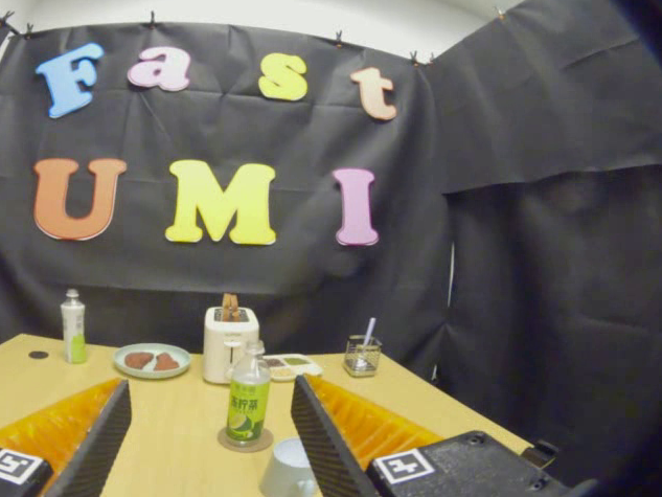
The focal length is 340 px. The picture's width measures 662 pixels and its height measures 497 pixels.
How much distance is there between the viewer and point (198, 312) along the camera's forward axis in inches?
37.82

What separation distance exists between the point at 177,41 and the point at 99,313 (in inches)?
47.10

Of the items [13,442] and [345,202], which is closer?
[13,442]

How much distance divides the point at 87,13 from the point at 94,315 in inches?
58.68

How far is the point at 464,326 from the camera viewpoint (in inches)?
48.16

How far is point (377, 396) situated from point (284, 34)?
1494 mm

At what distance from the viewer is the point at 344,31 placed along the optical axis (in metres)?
1.28

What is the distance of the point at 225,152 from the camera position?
103.8 cm

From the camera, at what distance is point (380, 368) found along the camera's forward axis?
90.2cm

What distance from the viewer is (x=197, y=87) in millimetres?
997

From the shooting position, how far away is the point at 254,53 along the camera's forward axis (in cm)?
108.8

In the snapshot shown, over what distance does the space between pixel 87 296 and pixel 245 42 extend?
4.059 ft

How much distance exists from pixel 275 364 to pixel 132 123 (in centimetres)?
98.2

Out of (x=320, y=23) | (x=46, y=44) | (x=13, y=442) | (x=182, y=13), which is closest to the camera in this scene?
(x=13, y=442)

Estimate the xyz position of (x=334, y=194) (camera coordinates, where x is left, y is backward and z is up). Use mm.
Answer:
(-17, -1164, 213)

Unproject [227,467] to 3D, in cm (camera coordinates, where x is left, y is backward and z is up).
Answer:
(11.8, -38.5, -37.6)

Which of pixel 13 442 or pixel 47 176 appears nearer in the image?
pixel 13 442

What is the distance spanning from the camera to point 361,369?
2.772 feet

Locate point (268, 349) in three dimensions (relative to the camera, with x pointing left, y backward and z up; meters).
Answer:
(0.189, -1.047, -0.380)

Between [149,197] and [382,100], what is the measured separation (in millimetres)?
1024

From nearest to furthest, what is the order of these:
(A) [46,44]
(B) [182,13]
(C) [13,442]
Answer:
(C) [13,442], (A) [46,44], (B) [182,13]

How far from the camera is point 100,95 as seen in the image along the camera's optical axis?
2.800ft

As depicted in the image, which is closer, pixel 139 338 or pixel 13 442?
pixel 13 442
